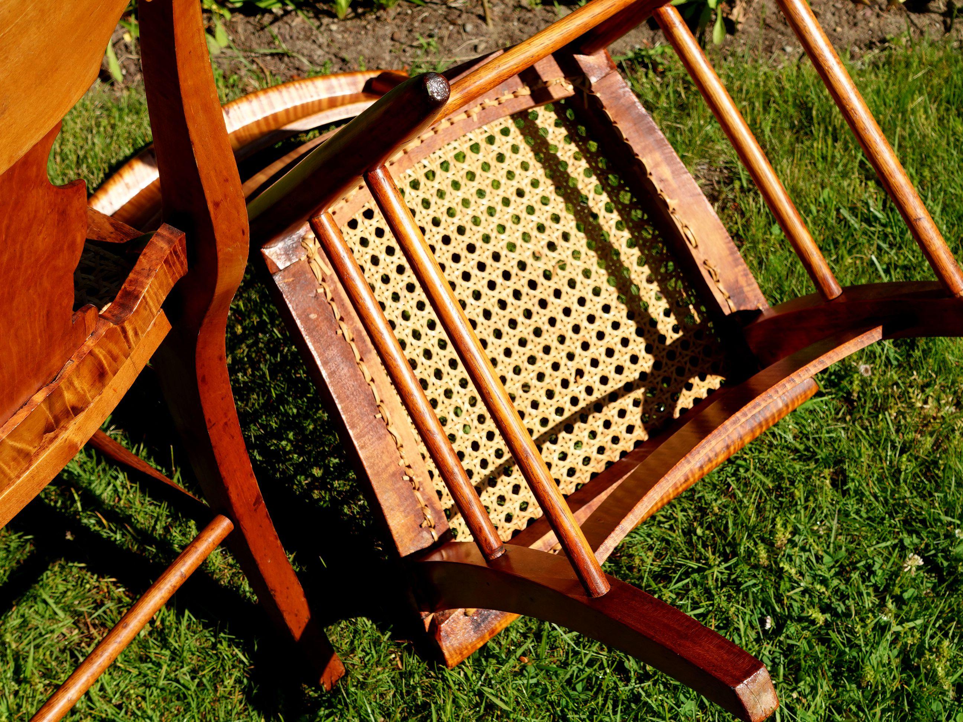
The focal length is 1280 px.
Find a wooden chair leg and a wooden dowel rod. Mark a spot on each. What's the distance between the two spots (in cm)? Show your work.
Wooden chair leg: pixel (239, 488), depth ≈ 100.4 cm
Wooden dowel rod: pixel (485, 379), depth ≈ 91.6 cm
Difference across the image ≈ 21.2 cm
Depth difference = 100.4 - 91.6 = 8.8 cm
Total distance = sqrt(difference across the image^2 + depth difference^2) = sqrt(21.2^2 + 8.8^2) = 23.0 cm
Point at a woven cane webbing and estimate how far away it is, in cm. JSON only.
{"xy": [540, 306], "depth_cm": 121.4}
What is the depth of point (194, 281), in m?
0.816
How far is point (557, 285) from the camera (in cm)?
119.7
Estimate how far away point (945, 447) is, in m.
1.405
